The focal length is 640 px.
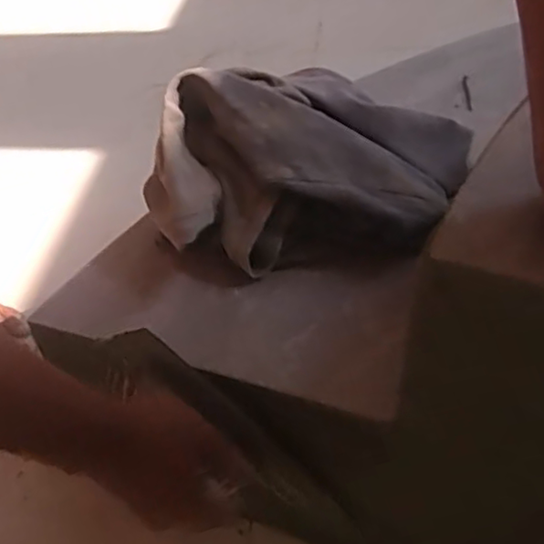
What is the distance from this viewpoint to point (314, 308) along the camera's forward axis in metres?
0.54

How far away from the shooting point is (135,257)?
61.0 centimetres

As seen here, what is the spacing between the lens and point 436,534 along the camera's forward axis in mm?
495

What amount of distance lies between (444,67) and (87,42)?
925mm

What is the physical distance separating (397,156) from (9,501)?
50.5cm

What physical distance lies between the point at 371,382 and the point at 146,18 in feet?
5.56

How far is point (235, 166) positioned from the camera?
544 mm

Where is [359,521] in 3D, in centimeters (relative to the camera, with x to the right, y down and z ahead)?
(7.3, 20.8, 52.6)

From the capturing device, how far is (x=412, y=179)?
1.796ft

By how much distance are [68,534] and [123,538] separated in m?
0.06

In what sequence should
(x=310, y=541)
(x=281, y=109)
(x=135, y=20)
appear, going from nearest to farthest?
(x=281, y=109)
(x=310, y=541)
(x=135, y=20)

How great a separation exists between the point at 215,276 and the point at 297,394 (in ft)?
0.50

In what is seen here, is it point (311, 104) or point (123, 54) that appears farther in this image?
point (123, 54)

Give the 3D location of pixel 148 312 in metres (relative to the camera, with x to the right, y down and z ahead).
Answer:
(-0.109, 0.036, 0.562)

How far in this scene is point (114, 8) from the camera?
1887mm

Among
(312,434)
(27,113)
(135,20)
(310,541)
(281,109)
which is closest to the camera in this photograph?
(312,434)

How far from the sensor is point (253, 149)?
20.44 inches

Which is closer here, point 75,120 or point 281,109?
point 281,109

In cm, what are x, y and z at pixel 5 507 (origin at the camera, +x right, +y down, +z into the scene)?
(-26.8, 23.7, 63.2)

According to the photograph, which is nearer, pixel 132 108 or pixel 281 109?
pixel 281 109

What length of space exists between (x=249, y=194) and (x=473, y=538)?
1.062ft

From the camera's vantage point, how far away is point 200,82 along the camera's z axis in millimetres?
518

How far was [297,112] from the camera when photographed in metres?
0.52
